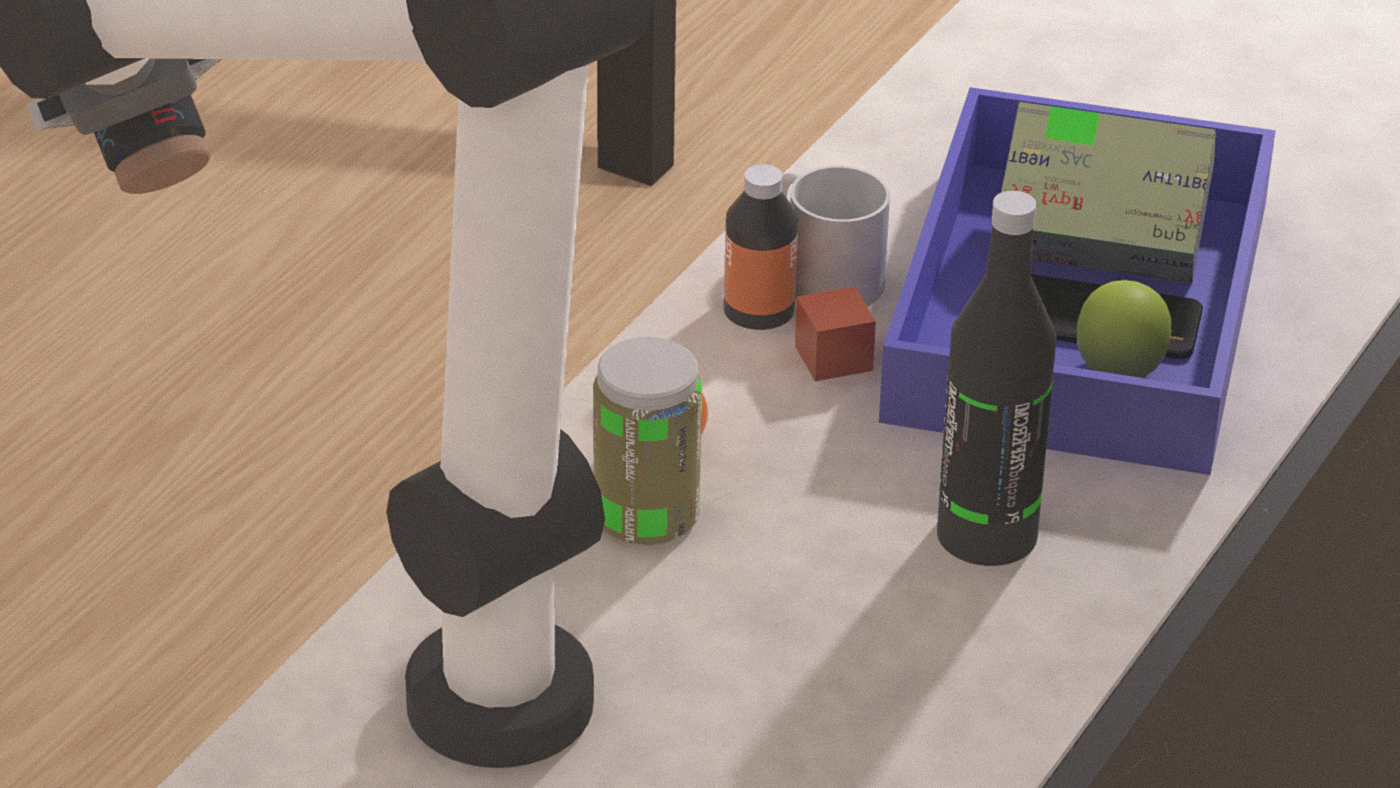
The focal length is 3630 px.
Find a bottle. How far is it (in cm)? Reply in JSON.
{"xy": [998, 402], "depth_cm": 260.4}
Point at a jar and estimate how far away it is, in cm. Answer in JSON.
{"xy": [648, 439], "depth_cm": 264.2}
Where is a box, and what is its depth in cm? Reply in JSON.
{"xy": [1112, 189], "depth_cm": 295.3}
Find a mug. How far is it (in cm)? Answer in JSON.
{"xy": [840, 230], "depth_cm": 289.9}
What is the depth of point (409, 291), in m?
4.342
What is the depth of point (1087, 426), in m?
2.787
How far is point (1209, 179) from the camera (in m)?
2.989
